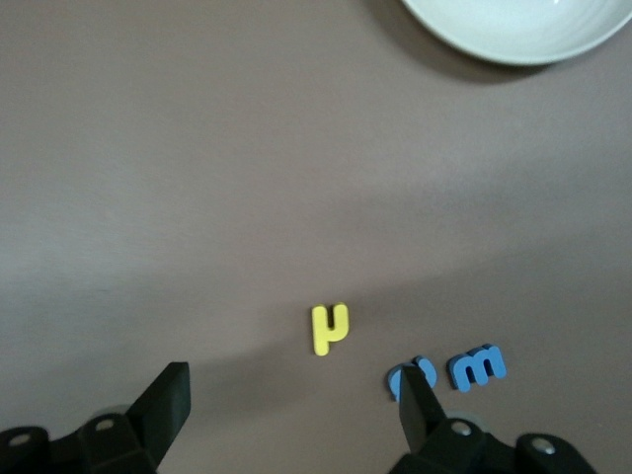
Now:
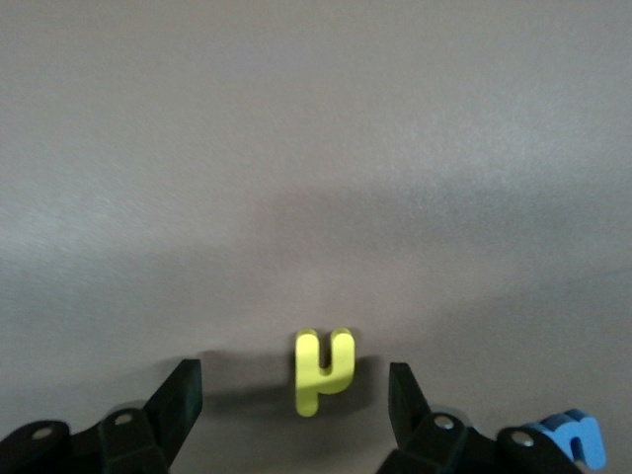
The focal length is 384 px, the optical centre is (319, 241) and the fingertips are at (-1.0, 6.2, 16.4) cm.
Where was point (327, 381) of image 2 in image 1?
[332, 334]
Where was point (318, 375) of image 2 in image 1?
[326, 330]
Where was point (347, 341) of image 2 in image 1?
[343, 309]
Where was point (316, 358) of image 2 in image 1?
[324, 320]
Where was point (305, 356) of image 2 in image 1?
[318, 319]
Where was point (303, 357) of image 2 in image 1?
[317, 320]
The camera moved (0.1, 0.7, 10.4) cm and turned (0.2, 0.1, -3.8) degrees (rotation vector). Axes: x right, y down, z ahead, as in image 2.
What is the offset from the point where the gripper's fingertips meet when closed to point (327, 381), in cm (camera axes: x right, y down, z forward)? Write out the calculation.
In image 1: (332, 334)
Lens distortion: small
With the camera's turn undone = (332, 334) rotated by (-0.2, -0.1, 3.8) degrees = (325, 336)
Shift in y = 336 − 381 = -45 px
Pixels from centre = 336 − 241 = 95 px
Depth = (focal length × move down − pixels from centre × move ahead) / shift = (384 × 0.7 − 95 × 10.4) / (-45) = (268.8 − 988) / (-45) = -719.2 / (-45) = 16.0 cm
Right of the camera = (x − centre x) × depth / focal length = (327 − 319) × 16.0 / 384 = 0.3 cm
Down from the camera = (y − centre y) × depth / focal length = (381 − 241) × 16.0 / 384 = 5.8 cm
From the fingertips = (right, down, depth) − fingertips = (0.3, 5.8, 16.0) − (-1.0, 6.2, 16.4) = (1.3, -0.4, -0.4) cm
Is that point where the fingertips would close? yes
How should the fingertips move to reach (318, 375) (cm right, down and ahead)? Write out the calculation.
In image 1: (326, 330)
Lens distortion: small
With the camera's turn undone = (326, 330) rotated by (-0.2, -0.1, 3.8) degrees = (319, 332)
Shift in y = 332 − 375 = -43 px
Pixels from centre = 332 − 241 = 91 px
Depth = (focal length × move down − pixels from centre × move ahead) / shift = (384 × 0.7 − 91 × 10.4) / (-43) = (268.8 − 946.4) / (-43) = -677.6 / (-43) = 15.8 cm
Right of the camera = (x − centre x) × depth / focal length = (318 − 319) × 15.8 / 384 = 0.0 cm
Down from the camera = (y − centre y) × depth / focal length = (375 − 241) × 15.8 / 384 = 5.5 cm
From the fingertips = (right, down, depth) − fingertips = (0.0, 5.5, 15.8) − (-1.0, 6.2, 16.4) = (1.0, -0.7, -0.6) cm
Is that point where the fingertips would close? yes
